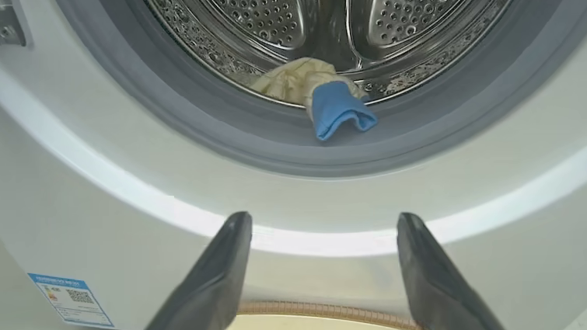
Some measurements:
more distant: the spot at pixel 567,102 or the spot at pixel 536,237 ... The spot at pixel 536,237
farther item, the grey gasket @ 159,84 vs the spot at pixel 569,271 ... The spot at pixel 569,271
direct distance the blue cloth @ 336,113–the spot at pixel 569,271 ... 9.7 in
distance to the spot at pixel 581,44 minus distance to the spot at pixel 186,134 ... -3.1 in
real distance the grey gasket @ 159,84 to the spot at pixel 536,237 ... 12.1 in
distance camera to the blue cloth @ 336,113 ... 11.6 in
